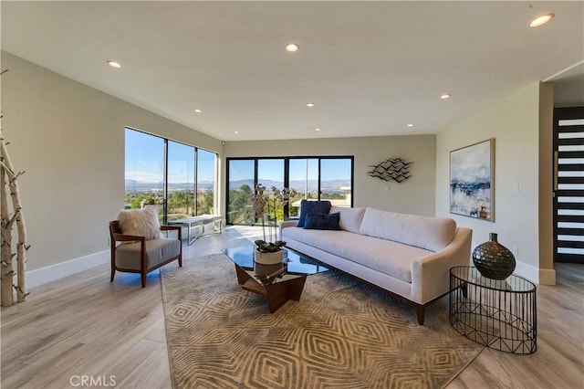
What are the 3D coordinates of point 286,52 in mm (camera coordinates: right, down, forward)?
(-60, -1425, 2443)

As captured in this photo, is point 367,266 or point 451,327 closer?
point 451,327

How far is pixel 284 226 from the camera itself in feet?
15.1

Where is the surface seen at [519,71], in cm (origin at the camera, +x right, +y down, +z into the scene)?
(263, -142, 281)

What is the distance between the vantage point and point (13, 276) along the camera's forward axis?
244 centimetres

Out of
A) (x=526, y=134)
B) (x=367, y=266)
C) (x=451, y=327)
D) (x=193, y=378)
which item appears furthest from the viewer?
(x=526, y=134)

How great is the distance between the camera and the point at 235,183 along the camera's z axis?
7.31 metres

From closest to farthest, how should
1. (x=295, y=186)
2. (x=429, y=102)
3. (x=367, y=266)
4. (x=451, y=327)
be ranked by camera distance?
(x=451, y=327) → (x=367, y=266) → (x=429, y=102) → (x=295, y=186)

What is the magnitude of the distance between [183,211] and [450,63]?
550cm

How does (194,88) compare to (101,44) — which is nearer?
(101,44)

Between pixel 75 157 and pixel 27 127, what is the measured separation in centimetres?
57

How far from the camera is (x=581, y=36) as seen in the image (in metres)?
2.15

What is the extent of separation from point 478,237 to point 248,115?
4716mm

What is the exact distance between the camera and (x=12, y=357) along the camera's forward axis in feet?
5.46

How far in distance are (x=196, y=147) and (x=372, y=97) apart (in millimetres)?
4299

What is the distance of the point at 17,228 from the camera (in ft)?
8.23

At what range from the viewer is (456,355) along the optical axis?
5.66ft

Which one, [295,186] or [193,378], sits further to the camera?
[295,186]

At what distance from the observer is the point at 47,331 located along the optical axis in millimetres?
1957

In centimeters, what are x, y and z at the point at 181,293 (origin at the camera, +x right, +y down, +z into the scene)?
(-123, 110, 270)

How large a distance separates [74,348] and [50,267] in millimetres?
1843

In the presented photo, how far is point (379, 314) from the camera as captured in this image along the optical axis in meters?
2.28

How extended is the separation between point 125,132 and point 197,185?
90.8 inches
